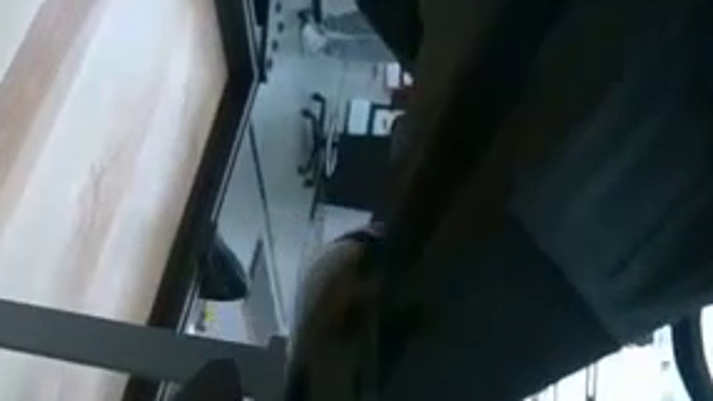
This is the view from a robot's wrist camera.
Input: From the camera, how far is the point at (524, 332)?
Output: Roughly 0.114 meters
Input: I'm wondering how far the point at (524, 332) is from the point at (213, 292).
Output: Roughly 0.419 meters
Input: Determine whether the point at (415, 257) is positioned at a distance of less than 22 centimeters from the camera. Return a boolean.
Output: True
